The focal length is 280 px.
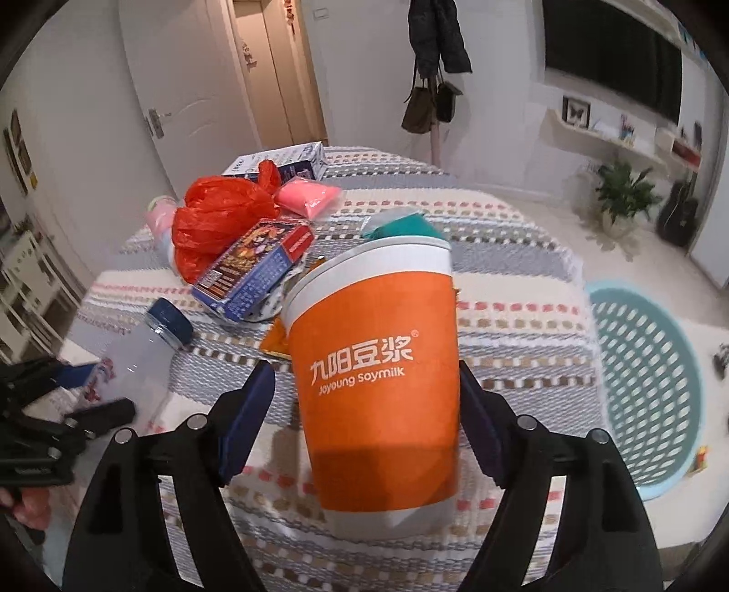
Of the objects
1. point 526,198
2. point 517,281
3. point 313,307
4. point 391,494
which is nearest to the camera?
point 391,494

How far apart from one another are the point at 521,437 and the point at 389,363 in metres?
0.050

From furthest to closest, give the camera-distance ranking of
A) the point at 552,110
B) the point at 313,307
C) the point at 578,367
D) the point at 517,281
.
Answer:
the point at 552,110 > the point at 517,281 > the point at 578,367 > the point at 313,307

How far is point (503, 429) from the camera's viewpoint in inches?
2.76

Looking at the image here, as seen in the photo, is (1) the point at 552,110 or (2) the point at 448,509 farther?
(1) the point at 552,110

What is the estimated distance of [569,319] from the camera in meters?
0.156

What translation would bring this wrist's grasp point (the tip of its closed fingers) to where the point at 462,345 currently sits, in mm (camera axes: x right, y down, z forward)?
(57, -7, 29)

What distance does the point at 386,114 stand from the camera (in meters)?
1.420

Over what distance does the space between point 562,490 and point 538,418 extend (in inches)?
1.82

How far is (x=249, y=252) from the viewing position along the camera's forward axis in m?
0.186

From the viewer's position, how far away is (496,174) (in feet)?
4.877

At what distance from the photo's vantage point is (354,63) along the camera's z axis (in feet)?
3.945

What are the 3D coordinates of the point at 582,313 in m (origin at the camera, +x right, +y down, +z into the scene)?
(0.162, 0.013, 0.162)

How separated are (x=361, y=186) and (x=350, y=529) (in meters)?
0.300

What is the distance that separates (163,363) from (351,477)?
0.156m

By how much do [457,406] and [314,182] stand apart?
24.7 centimetres

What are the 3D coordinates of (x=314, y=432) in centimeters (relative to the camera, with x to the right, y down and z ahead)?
(-2.0, 5.4, 10.0)

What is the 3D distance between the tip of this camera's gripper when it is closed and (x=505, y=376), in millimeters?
81

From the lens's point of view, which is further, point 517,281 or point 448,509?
point 517,281

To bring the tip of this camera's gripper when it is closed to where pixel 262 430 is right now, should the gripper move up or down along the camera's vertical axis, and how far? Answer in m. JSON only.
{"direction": "down", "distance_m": 0.039}

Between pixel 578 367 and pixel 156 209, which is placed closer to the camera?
pixel 578 367

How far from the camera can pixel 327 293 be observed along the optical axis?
10.6 centimetres

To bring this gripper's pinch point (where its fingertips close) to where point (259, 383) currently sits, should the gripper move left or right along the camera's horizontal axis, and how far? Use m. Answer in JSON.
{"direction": "left", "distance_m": 0.039}

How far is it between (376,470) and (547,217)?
1.786 m

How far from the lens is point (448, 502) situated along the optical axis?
82mm

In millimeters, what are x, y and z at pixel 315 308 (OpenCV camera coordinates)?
(-19, 5, 108)

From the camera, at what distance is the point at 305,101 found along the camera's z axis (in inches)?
102.02
